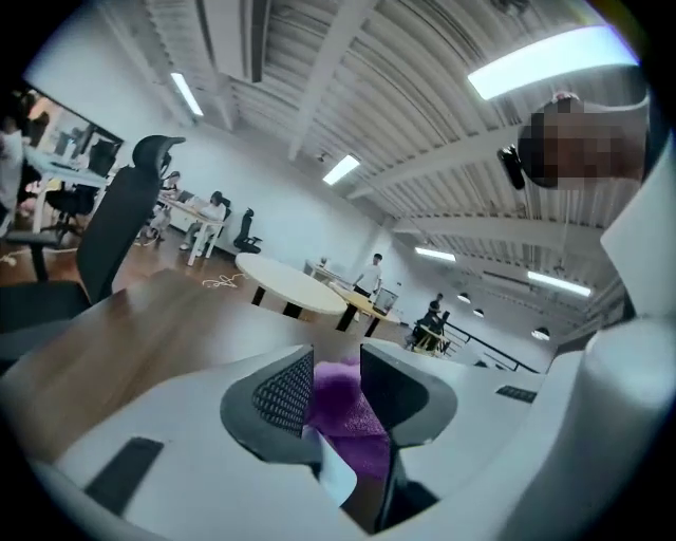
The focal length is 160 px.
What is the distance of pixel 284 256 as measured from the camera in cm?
366.1

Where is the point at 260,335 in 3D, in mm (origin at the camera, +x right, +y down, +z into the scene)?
(-219, 191, 417)

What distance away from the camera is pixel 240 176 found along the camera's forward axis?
9.338 ft

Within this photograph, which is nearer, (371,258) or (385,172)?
(385,172)

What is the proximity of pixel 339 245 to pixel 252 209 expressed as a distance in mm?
2217

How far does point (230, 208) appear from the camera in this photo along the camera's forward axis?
9.714 feet

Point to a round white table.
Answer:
[292, 286]

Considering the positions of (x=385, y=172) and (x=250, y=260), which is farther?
(x=385, y=172)

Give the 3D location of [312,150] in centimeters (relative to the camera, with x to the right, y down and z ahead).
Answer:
(-51.3, -248.2, 289.7)

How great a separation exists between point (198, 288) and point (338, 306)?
88.9 cm

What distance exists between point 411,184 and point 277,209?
278.3 cm

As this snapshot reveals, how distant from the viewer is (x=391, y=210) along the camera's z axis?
3.974m

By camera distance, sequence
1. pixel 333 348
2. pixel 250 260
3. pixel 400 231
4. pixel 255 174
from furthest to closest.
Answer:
pixel 400 231 → pixel 255 174 → pixel 250 260 → pixel 333 348

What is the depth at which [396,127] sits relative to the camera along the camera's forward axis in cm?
156.0

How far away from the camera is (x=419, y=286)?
5.119 m

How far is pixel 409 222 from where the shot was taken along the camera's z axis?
3.757 metres

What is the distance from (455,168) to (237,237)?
3.926 m

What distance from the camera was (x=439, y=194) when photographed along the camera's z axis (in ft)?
7.760

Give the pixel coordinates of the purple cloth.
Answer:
(342, 406)
